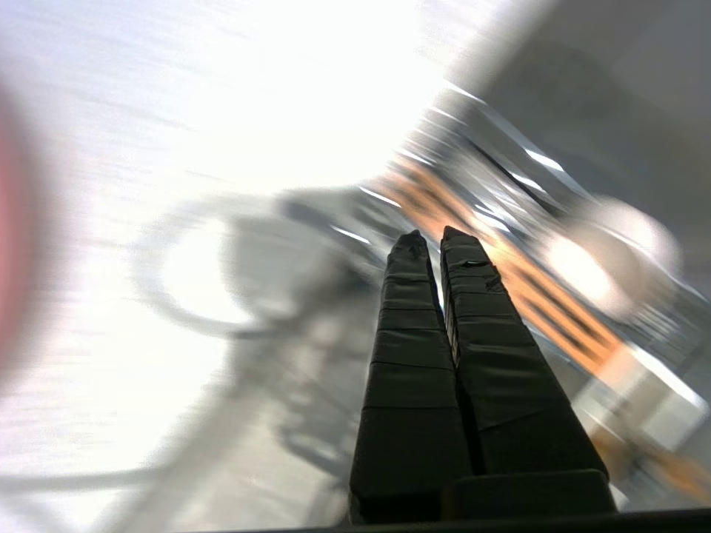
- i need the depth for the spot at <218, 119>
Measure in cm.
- 20.7 centimetres.
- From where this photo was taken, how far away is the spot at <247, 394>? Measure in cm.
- 21.0 centimetres.
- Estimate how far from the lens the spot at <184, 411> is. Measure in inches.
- 8.3 inches.
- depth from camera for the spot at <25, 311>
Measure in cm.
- 21.9 centimetres.
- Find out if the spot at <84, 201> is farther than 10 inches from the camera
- Nope.
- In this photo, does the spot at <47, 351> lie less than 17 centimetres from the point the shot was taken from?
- Nope.
